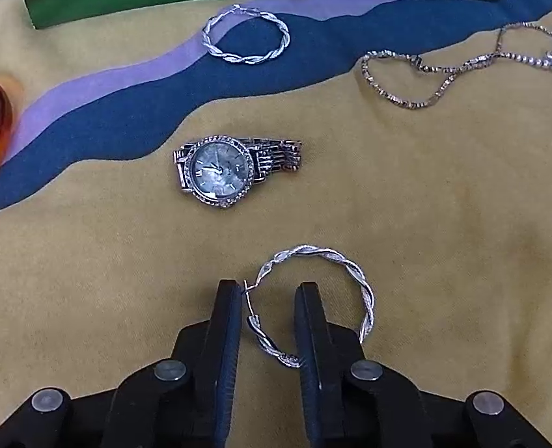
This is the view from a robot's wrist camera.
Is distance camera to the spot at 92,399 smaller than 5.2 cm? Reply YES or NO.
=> NO
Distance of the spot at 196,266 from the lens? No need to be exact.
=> ~12 cm
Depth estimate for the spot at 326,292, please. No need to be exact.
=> ~12 cm
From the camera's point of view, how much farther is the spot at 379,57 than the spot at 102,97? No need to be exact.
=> ~2 cm
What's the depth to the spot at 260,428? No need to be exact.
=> ~10 cm
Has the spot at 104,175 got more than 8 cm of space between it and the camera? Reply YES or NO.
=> YES
